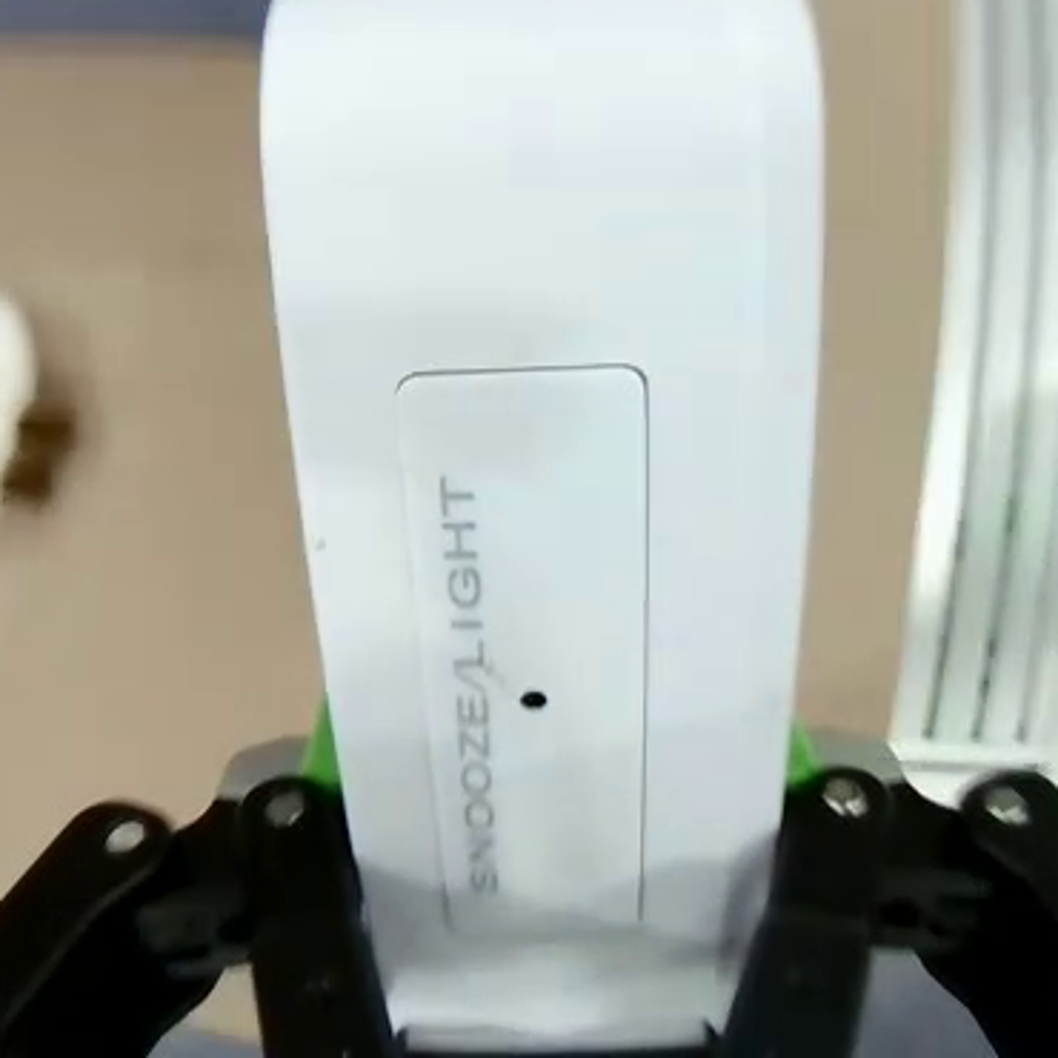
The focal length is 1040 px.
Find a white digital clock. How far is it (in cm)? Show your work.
Position in the image: (541, 404)
Opposite edges: (302, 511), (810, 483)
Apparent size = √((810 - 302)² + (511 - 483)²) = 509 px
Real size ≈ 4.6 cm
Distance = focal length × real size / apparent size = 1040 × 4.6 / 509 = 9.4 cm
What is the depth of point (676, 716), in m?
0.097
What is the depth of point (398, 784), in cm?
10.1
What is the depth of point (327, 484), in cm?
9.2
